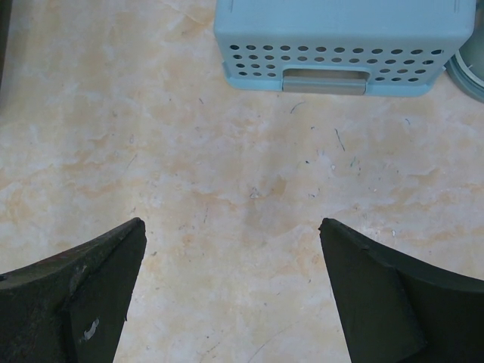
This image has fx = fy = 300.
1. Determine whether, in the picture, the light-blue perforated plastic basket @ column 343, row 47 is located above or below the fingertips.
The light-blue perforated plastic basket @ column 343, row 47 appears above the fingertips in the picture.
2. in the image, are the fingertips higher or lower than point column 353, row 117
In the image, the fingertips appear lower than point column 353, row 117.
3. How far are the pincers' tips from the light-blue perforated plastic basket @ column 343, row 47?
Estimated at 17.6 centimeters.
